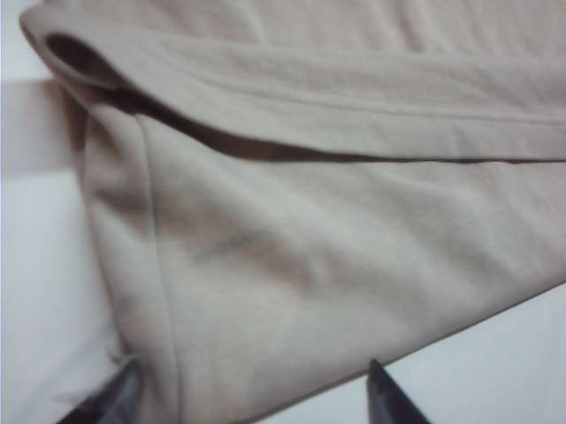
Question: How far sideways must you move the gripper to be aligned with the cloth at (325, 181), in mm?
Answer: Right 22 mm.

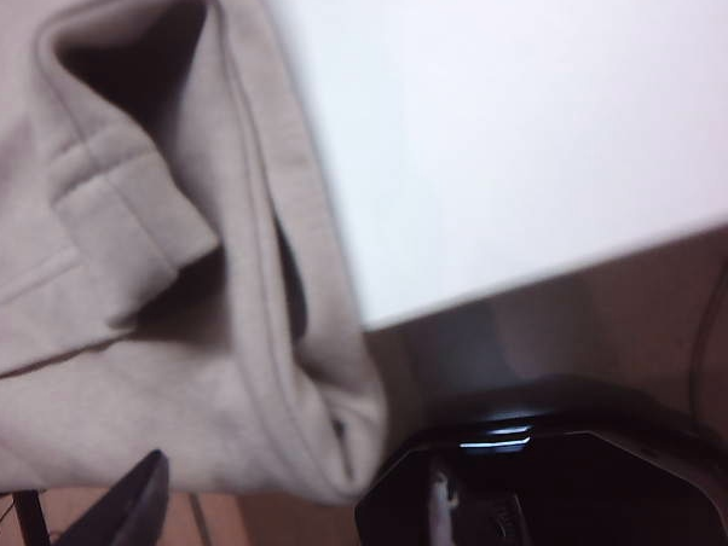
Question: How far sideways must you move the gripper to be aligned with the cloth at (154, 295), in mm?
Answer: Left 22 mm.

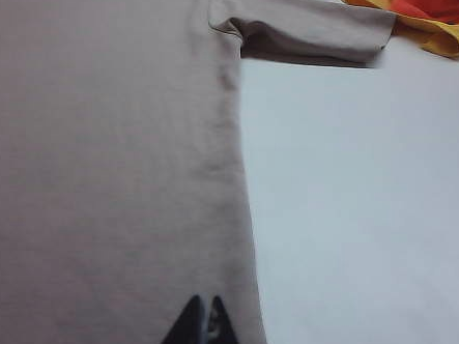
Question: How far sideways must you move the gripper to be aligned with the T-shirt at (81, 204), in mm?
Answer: Left 95 mm.

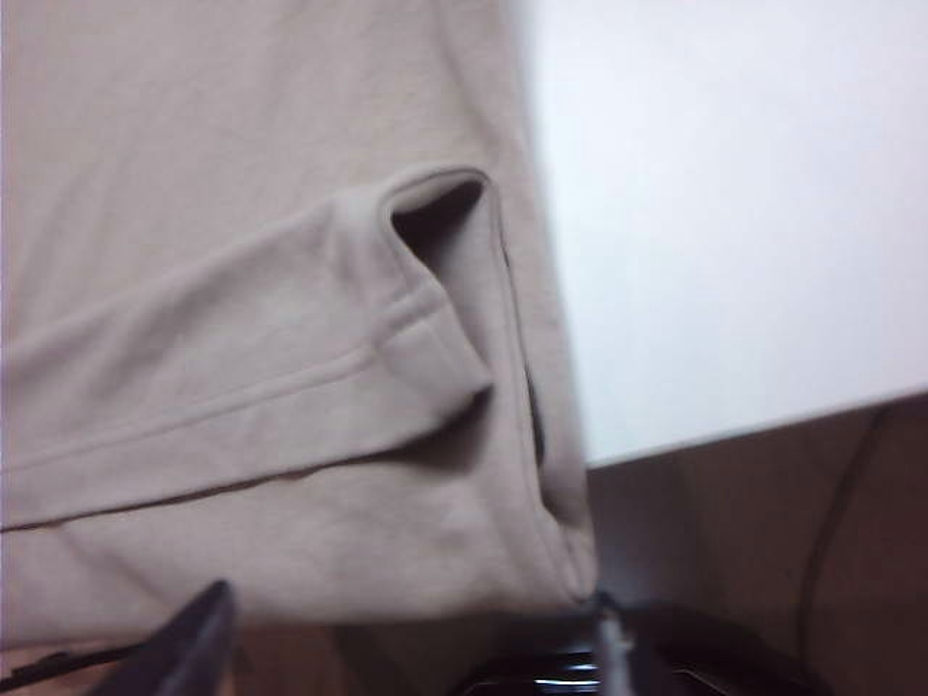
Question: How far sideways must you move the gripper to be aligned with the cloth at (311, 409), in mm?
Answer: Left 35 mm.

